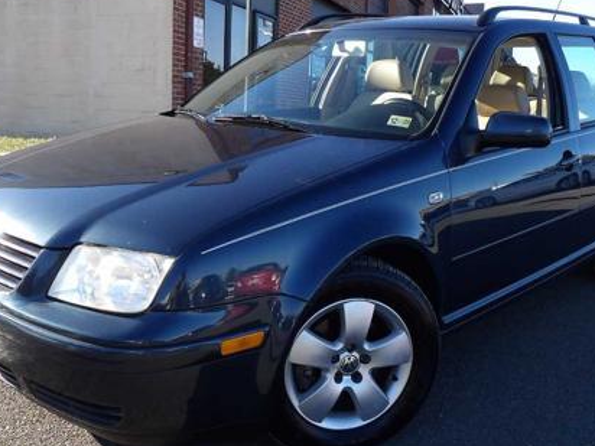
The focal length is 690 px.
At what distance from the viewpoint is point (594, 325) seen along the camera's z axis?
159 inches

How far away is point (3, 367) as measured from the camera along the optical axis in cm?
231

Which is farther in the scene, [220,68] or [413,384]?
[220,68]

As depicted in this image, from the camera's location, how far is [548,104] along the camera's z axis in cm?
382

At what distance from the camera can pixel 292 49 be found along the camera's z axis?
3.92 metres

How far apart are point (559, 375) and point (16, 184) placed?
2630 millimetres

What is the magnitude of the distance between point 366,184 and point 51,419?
157cm

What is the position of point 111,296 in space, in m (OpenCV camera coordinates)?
(-0.57, 0.23, 2.10)

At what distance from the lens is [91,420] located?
215 centimetres

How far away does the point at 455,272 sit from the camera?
295 centimetres

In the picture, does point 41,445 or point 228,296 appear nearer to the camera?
point 228,296

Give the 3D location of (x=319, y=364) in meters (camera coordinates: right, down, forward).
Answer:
(0.08, 0.51, 2.44)

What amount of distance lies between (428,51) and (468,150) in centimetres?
68

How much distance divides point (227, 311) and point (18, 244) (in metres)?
0.77

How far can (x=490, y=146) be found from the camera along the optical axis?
2996 millimetres

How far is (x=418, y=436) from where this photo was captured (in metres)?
2.75

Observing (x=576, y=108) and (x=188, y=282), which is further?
(x=576, y=108)

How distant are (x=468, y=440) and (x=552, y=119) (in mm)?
1918

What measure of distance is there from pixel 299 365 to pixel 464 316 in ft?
3.21

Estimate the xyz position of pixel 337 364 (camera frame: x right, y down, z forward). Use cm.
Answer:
(15, 52, 251)

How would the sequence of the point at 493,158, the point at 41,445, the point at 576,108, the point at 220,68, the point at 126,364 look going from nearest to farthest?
the point at 126,364 < the point at 41,445 < the point at 493,158 < the point at 576,108 < the point at 220,68

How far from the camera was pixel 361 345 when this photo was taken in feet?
8.41

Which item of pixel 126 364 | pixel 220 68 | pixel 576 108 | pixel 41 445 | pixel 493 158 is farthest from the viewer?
pixel 220 68
